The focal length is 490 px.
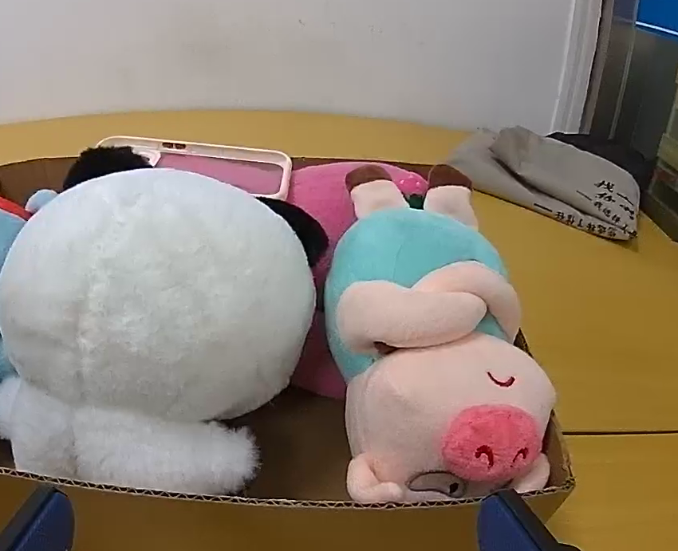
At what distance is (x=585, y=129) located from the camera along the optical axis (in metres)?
0.95

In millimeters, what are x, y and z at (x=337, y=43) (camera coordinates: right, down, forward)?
(8, -448, 870)

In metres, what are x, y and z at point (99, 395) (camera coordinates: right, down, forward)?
(-0.096, 0.047, 0.176)

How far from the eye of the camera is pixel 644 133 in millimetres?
834

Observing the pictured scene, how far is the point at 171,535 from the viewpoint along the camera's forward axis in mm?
172

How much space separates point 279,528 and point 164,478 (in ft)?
0.17

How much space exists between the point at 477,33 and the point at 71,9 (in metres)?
0.80

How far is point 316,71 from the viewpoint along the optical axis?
89.9 cm

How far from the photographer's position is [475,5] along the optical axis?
0.83m

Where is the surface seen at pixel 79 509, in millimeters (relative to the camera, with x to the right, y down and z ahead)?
(-104, 93, 160)

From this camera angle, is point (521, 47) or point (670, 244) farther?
point (521, 47)

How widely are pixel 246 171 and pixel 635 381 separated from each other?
0.35 m

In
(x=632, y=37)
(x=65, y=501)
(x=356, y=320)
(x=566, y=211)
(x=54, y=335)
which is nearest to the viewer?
(x=65, y=501)

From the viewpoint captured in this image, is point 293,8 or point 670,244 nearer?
point 670,244

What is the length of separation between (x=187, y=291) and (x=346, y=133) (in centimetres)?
70.4

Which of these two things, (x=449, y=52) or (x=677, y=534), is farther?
(x=449, y=52)

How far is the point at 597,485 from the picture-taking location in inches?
10.56

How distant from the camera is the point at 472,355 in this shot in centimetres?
18.9

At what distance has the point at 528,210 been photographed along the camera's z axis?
0.64 m

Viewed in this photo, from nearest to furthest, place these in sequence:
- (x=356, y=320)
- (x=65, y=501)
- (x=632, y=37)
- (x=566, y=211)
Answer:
(x=65, y=501)
(x=356, y=320)
(x=566, y=211)
(x=632, y=37)

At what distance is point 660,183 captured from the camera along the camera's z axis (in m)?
0.79

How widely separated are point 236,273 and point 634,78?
1.02 metres

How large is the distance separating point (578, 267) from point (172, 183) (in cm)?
47.1
